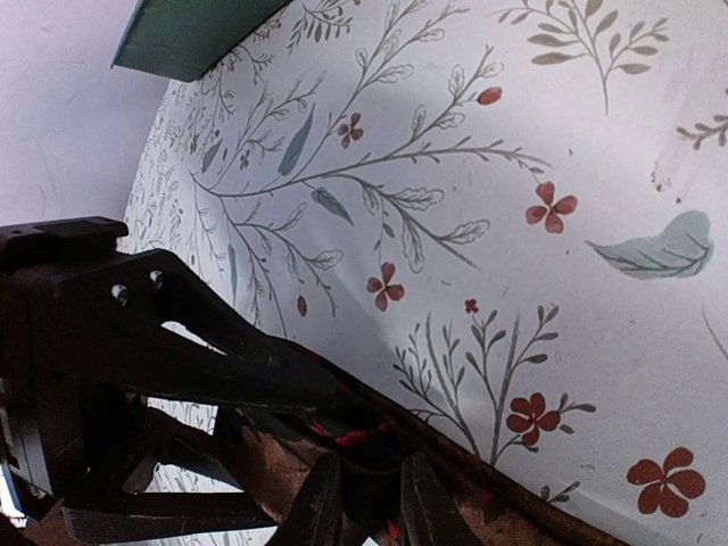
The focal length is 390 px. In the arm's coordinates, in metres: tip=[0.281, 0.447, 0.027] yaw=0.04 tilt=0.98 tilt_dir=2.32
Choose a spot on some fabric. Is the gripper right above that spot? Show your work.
Fabric: at (461, 196)
Spot straight below the gripper: (371, 469)
Error right in the picture: about 0.024 m
Error up in the picture: about 0.072 m
Picture right, in the arm's axes = (cos(yaw), sin(yaw)) = (cos(0.04), sin(0.04)) = (0.999, 0.040)
Picture up, in the arm's axes = (-sin(yaw), cos(yaw)) = (-0.040, 0.999)
Move = error right * picture right + error up * picture up = 0.024 * (0.999, 0.040) + 0.072 * (-0.040, 0.999) = (0.021, 0.073) m
Target = tip + move = (0.281, 0.447) + (0.021, 0.073) = (0.302, 0.520) m
Distance to move = sqrt(0.021^2 + 0.073^2) = 0.076 m
Lined up (within 0.02 m)? 0.076 >= 0.02, so no
